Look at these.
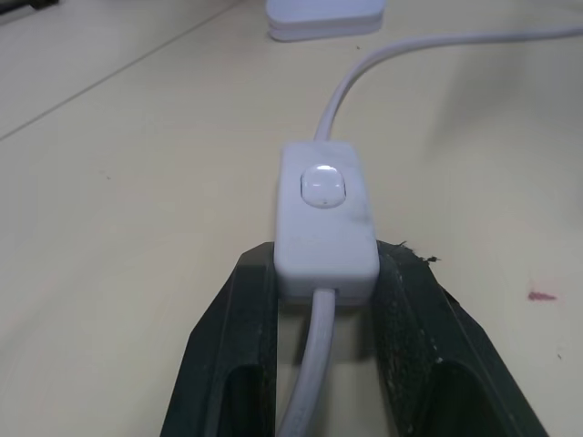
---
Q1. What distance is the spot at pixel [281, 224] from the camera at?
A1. approx. 0.087 metres

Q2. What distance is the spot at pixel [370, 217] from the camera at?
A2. approx. 0.088 metres

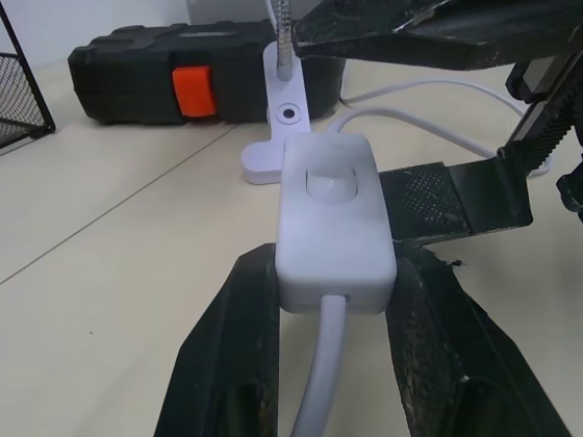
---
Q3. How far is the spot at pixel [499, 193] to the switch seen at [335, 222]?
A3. approx. 0.074 metres

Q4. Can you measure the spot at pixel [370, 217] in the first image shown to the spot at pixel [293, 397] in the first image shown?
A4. approx. 0.044 metres

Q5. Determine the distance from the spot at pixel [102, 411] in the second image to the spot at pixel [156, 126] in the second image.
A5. approx. 0.273 metres

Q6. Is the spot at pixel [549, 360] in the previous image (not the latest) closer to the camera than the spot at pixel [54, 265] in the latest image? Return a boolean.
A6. true

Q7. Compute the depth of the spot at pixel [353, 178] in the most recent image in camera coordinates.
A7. approx. 0.093 metres

